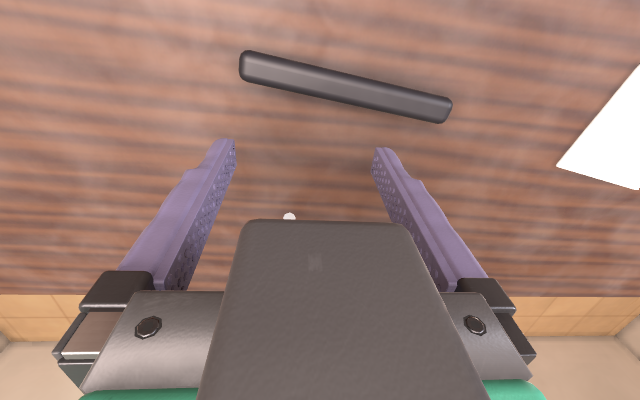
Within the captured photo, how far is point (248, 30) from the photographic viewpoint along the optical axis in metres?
0.162

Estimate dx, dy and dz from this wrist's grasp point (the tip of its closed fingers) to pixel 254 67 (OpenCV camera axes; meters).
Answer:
(-0.030, -0.051, -0.004)

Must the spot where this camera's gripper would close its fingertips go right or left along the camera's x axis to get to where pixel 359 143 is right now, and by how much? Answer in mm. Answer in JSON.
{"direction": "right", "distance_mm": 37}

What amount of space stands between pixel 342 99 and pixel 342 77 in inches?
0.50

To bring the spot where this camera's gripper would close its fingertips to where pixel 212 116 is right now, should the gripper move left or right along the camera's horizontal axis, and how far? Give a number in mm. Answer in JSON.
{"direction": "left", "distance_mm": 64}

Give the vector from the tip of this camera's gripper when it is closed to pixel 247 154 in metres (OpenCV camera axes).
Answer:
(-0.045, -0.007, 0.039)

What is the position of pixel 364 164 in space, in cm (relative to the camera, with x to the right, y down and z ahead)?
(3.4, -2.7, 21.5)

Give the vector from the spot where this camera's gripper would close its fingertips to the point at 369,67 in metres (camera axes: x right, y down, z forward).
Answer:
(0.040, -0.058, 0.011)

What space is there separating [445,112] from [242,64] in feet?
0.430

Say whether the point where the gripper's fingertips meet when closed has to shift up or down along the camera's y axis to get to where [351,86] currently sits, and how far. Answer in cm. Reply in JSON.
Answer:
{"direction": "up", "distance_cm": 4.4}

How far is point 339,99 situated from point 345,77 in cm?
1.3

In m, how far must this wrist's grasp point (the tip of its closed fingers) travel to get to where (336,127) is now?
0.045

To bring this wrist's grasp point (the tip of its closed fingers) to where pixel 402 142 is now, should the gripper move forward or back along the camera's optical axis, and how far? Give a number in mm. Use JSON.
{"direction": "forward", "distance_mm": 41}

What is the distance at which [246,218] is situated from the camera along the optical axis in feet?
0.778

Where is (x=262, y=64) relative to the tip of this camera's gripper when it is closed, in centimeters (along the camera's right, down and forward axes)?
(-2.5, -5.2, -0.4)

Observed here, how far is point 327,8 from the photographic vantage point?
6.25 inches

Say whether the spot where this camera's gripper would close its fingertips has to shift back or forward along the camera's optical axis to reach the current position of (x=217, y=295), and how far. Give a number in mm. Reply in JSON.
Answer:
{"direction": "back", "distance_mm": 105}

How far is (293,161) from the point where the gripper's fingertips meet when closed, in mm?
46

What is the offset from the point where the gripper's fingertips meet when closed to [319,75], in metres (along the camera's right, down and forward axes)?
(0.008, -0.048, 0.001)

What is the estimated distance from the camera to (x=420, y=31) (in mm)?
168
